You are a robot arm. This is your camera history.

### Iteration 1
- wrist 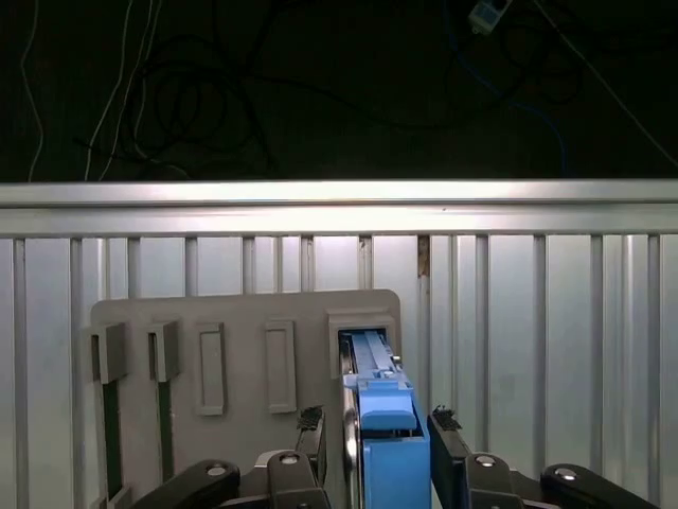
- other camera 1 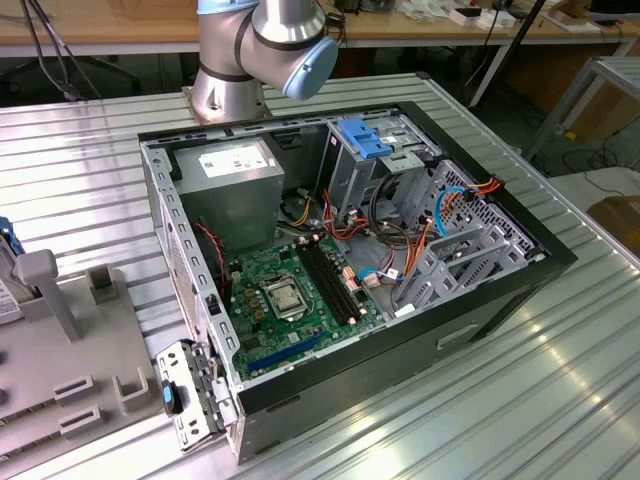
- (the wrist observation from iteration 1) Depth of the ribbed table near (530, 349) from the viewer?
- The camera is 28.8 cm from the ribbed table near (530, 349).
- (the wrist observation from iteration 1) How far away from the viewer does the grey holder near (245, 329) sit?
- The depth is 27.7 cm.

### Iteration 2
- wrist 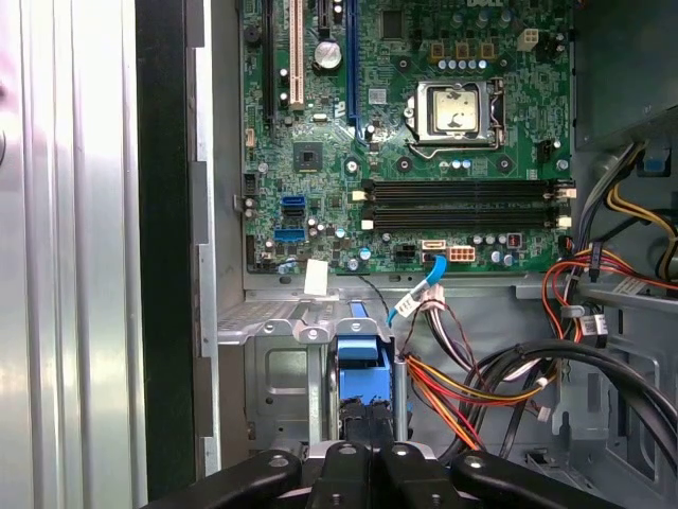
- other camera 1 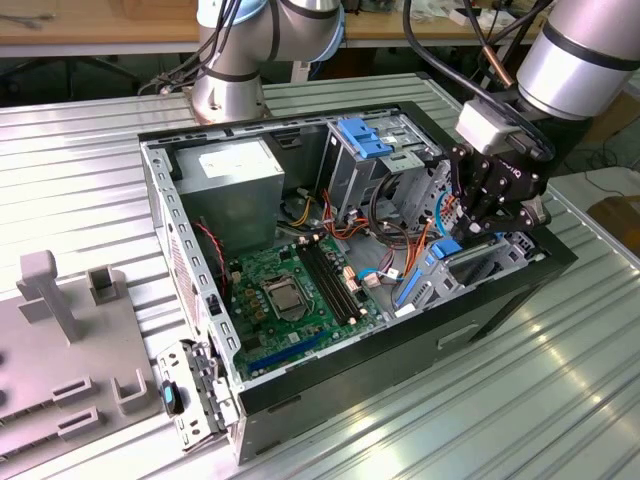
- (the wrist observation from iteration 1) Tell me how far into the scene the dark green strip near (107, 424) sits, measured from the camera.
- Estimated at 27.1 cm.
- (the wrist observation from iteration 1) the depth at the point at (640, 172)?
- Close to 112.5 cm.
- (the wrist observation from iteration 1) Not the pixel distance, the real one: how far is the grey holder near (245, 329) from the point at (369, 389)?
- I'd say 16.3 cm.
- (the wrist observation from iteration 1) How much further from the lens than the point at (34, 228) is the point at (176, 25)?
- Looks like 83.2 cm.
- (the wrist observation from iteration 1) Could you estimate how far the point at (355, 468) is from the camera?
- Approximately 13.0 cm.
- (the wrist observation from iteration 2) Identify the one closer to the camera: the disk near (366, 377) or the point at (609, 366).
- Closer: the disk near (366, 377)
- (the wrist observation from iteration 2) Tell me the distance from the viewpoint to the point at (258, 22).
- I'd estimate 30.9 cm.
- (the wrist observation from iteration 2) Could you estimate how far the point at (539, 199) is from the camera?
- Its depth is about 30.9 cm.
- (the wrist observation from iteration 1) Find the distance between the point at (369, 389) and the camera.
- Depth: 13.1 cm.
